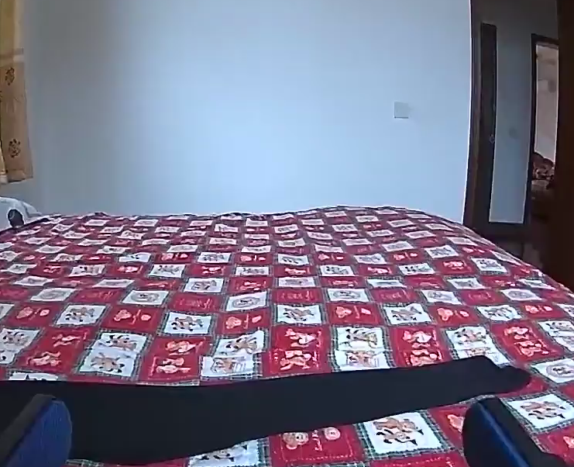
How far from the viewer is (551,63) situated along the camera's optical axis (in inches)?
158.43

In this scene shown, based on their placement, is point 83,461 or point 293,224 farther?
point 293,224

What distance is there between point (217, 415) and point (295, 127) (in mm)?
2177

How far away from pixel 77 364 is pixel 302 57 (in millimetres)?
2212

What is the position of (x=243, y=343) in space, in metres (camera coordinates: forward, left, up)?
(0.720, 0.067, -0.169)

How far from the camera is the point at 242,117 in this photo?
2.51 metres

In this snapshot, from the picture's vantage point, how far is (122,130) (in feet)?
8.04

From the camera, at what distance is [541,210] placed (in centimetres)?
416.6

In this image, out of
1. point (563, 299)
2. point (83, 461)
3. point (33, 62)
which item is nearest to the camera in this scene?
point (83, 461)

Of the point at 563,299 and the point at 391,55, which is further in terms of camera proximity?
the point at 391,55

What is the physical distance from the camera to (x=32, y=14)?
2.23 meters

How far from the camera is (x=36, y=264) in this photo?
1048 mm

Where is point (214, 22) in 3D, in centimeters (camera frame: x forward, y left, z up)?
(237.3, 37.6, 114.5)

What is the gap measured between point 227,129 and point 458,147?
1.33 meters

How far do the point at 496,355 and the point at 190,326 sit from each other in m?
0.50

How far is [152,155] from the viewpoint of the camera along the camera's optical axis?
8.192 ft

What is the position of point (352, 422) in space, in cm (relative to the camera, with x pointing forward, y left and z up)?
(49.8, -7.4, -20.9)

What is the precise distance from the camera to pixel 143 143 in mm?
2479

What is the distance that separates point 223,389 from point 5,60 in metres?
1.89

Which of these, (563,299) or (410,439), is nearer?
(410,439)

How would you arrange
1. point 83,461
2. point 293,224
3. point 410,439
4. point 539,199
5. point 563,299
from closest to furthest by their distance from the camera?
point 83,461 < point 410,439 < point 563,299 < point 293,224 < point 539,199

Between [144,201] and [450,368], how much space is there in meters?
2.21

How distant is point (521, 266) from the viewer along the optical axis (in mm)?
1131
